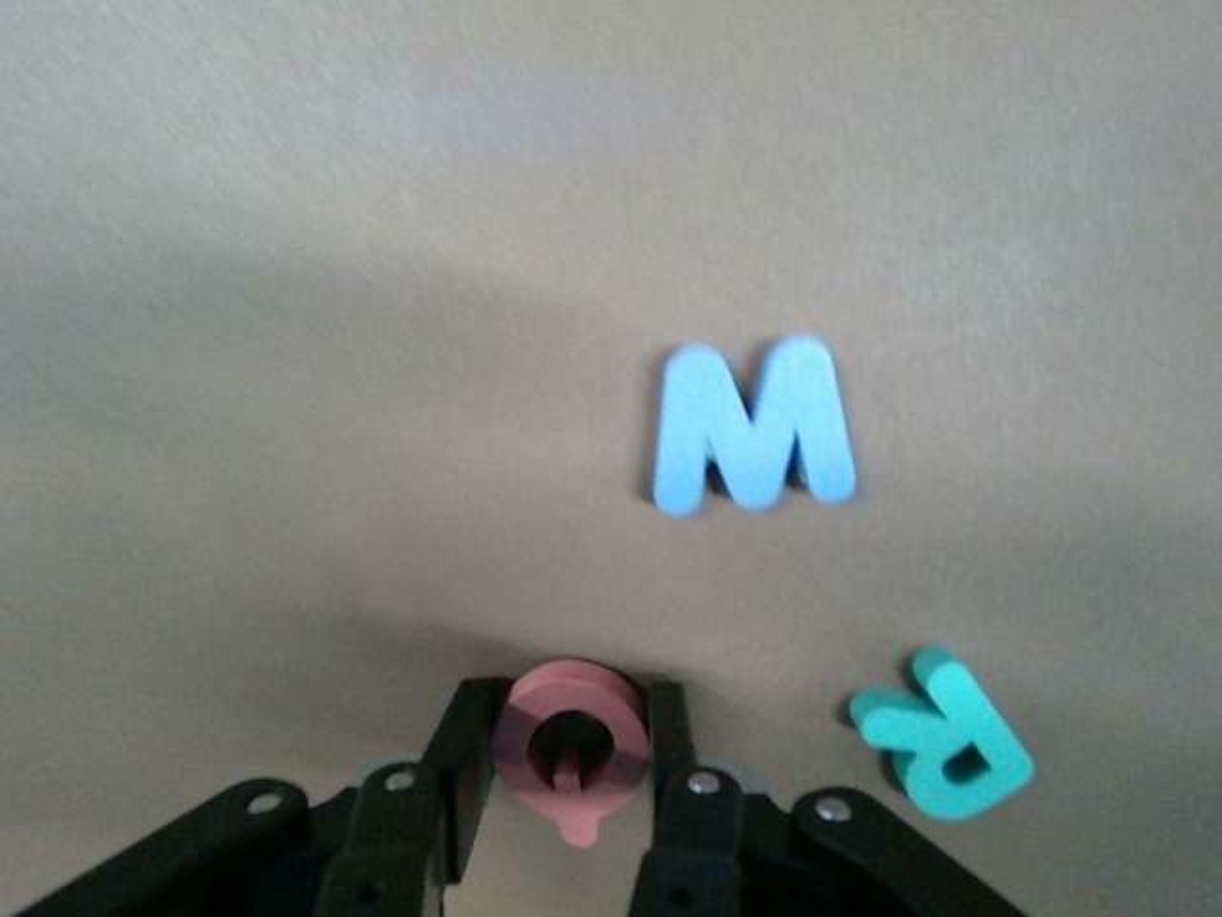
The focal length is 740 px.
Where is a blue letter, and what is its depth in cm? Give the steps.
Position in the image: (707, 425)
Edge pixels: (660, 432), (845, 417)
Apparent size = √((845 - 660)² + (432 - 417)²) = 186 px
True size ≈ 3.4 cm
Depth = focal length × true size / apparent size = 740 × 3.4 / 186 = 13.5 cm
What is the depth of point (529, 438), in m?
0.146
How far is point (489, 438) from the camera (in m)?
0.146
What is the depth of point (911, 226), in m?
0.138
